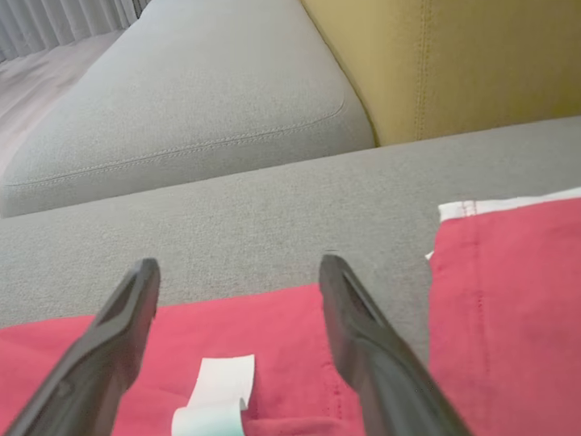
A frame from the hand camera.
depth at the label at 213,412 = 5.3 inches
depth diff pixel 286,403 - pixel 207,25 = -28.9 inches
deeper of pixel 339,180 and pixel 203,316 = Pixel 339,180
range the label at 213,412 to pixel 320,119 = 17.4 inches
